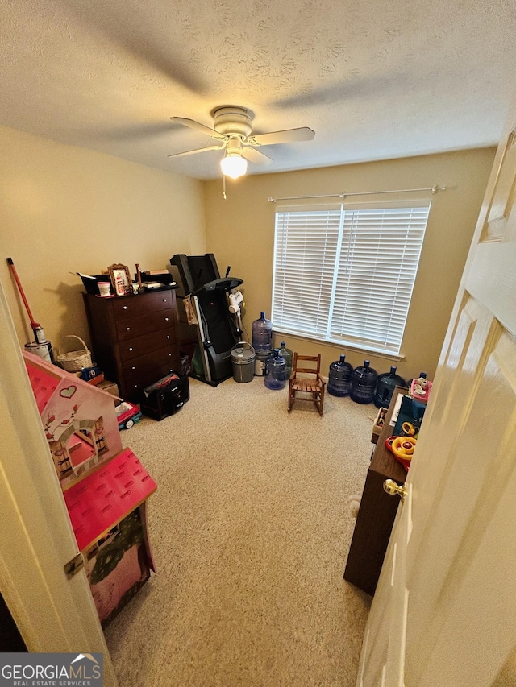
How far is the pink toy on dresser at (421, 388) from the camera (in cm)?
169.2
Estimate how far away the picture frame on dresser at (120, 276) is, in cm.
242.8
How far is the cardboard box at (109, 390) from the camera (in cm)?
242.6
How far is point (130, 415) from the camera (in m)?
2.395
